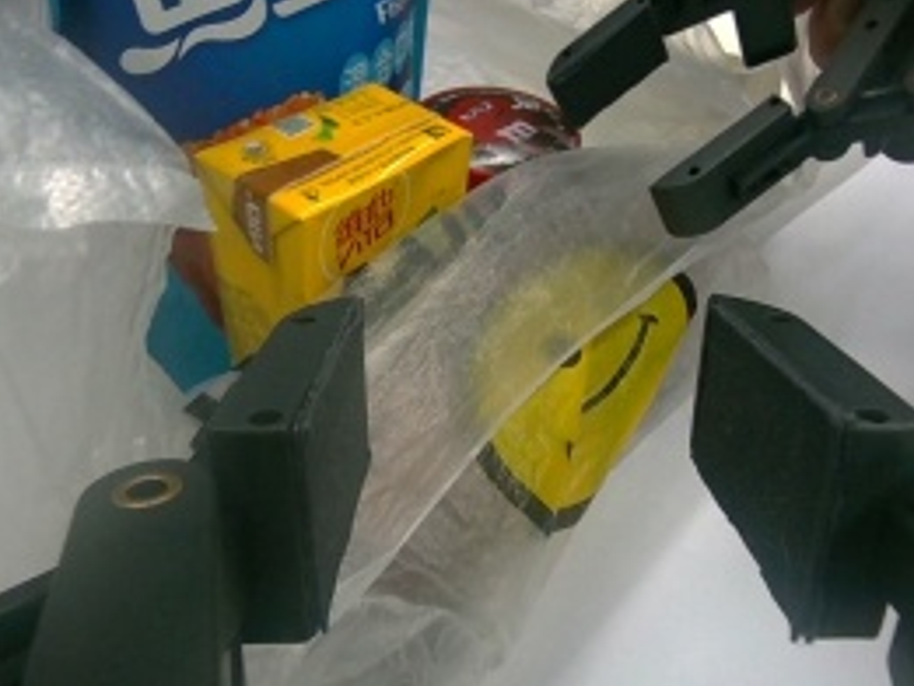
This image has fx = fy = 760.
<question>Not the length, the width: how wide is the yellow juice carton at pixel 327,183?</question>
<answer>approximately 1.7 inches</answer>
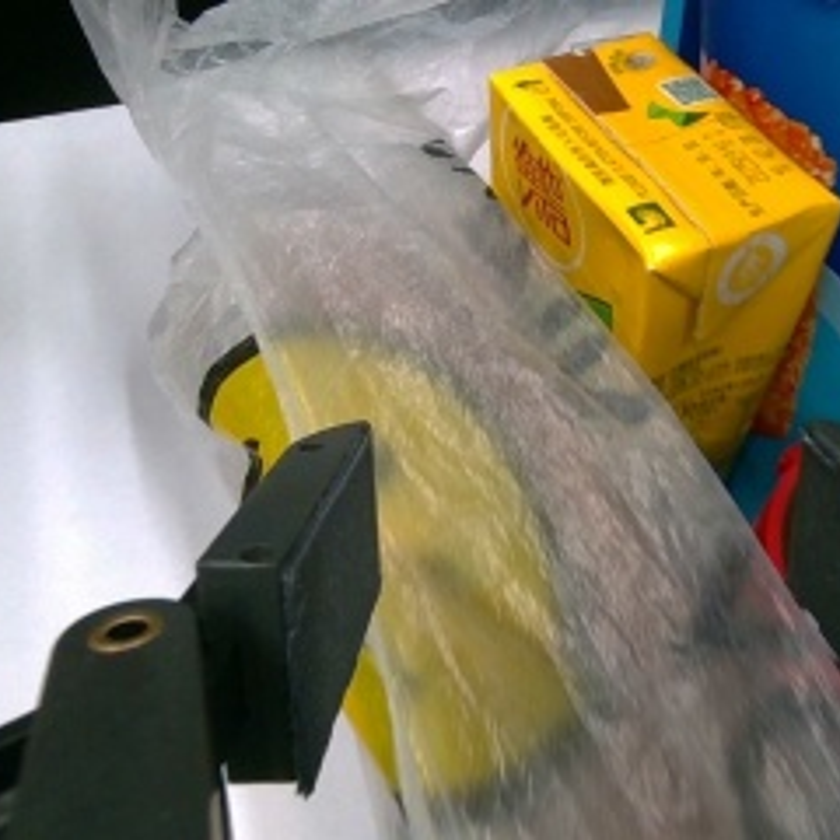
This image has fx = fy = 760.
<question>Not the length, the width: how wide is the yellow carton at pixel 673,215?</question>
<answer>approximately 1.7 inches</answer>
